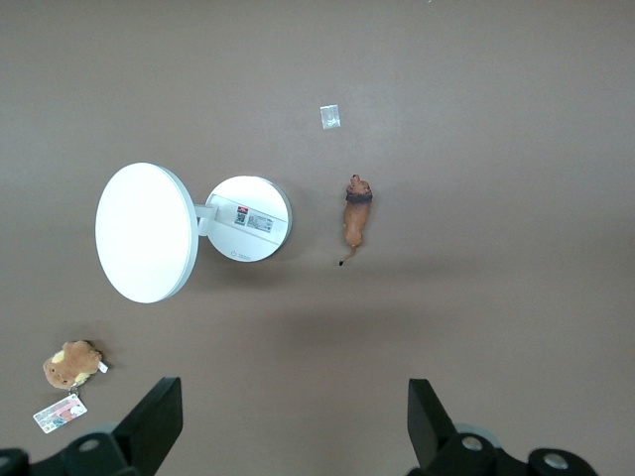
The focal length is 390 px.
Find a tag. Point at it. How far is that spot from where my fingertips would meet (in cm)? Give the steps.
Where the fingertips would meet: at (296, 387), depth ~ 16.4 cm
Tag: at (61, 413), depth ~ 62.2 cm
Ahead = object depth - fingertip depth = 62.2 - 16.4 = 45.8 cm
Right of the fingertips ~ -41.3 cm
Down from the fingertips ~ 21.7 cm
Distance = sqrt(ahead**2 + right**2 + down**2) = sqrt(45.8**2 + (-41.3)**2 + 21.7**2) = 65.4 cm
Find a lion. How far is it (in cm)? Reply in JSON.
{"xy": [358, 216], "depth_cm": 49.3}
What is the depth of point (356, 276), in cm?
55.7
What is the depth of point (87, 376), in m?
0.59
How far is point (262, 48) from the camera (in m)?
0.52
